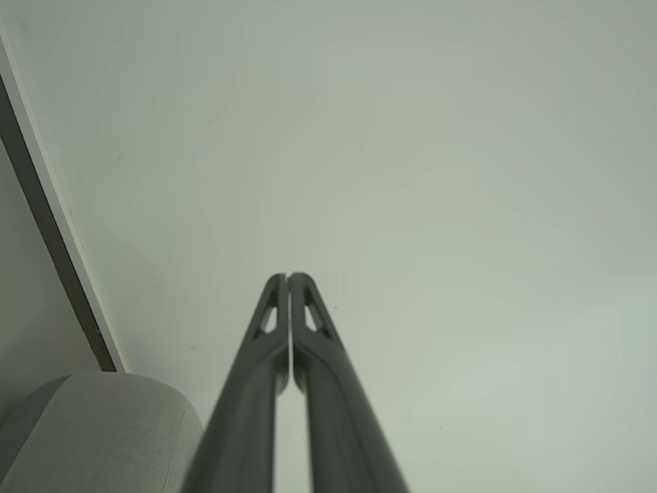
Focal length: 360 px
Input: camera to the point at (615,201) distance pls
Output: 72.7 centimetres, roughly.
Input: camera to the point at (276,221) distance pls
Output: 69.4 centimetres, roughly.
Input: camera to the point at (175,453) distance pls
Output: 54.7 centimetres, roughly.
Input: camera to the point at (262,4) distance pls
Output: 50.4 centimetres, roughly.
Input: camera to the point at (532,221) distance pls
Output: 73.9 centimetres, roughly.
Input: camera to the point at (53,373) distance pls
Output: 69.5 centimetres, roughly.
